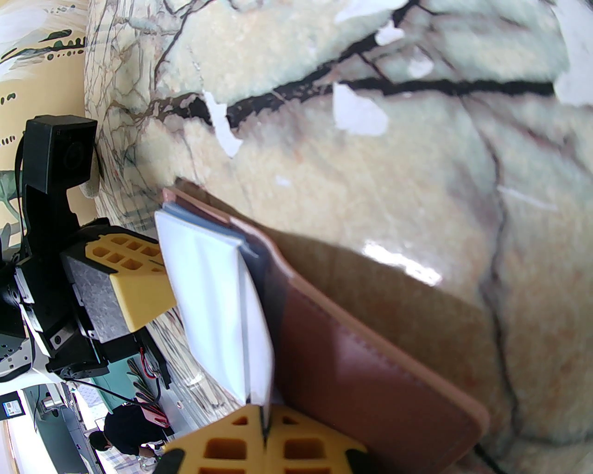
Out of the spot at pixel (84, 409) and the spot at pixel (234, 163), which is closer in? The spot at pixel (234, 163)
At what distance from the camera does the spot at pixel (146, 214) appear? 8.4 inches
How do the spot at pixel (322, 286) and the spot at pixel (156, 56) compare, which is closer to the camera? The spot at pixel (322, 286)
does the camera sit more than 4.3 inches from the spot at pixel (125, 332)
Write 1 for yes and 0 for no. 1
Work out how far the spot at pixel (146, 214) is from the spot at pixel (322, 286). 6.6 inches
